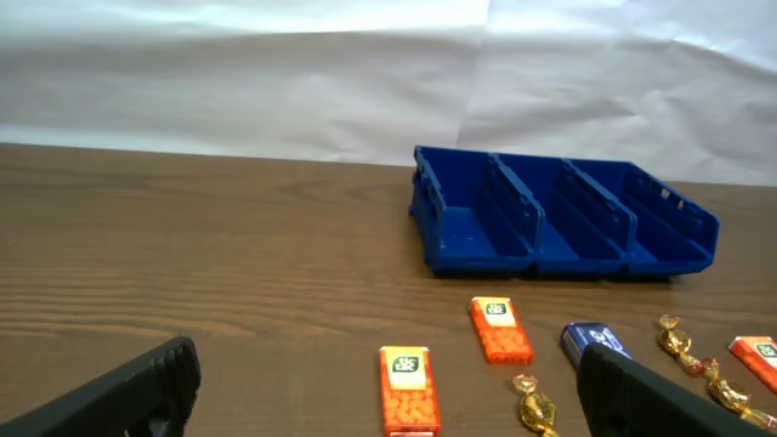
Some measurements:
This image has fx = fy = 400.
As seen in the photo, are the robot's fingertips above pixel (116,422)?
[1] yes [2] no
[1]
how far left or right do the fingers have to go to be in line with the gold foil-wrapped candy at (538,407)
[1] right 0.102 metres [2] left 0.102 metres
[1]
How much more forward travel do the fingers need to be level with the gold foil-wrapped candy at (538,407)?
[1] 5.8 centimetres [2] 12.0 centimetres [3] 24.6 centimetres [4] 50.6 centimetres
[2]
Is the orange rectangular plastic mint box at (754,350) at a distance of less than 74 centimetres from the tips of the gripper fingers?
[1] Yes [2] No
[1]
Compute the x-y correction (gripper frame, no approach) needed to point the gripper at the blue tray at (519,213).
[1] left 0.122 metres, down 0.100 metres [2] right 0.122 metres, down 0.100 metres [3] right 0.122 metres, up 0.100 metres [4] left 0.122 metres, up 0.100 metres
[2]
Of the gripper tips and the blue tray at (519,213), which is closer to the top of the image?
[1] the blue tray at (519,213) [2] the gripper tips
[1]
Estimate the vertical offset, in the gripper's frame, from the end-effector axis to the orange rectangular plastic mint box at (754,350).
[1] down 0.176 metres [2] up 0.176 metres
[1]
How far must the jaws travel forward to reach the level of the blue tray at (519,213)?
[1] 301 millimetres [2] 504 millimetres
[1]
